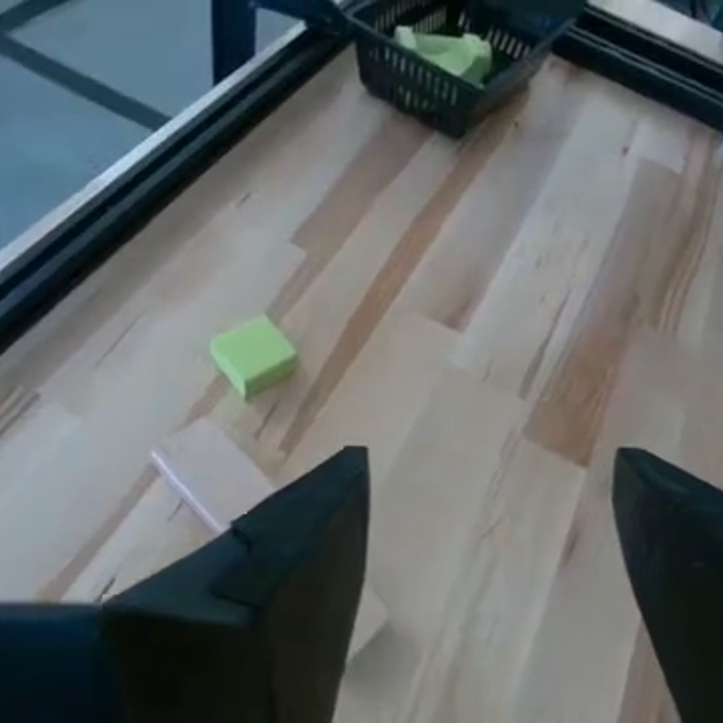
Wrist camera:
The Euclidean distance from the light green block located at column 254, row 356 to the tan bar located at column 209, row 478 measures 6.6 centimeters.
Along the camera's viewing axis, the tan bar is 28.0 centimeters out.
Relative to the camera, the light green block sits at a depth of 31.7 centimeters.
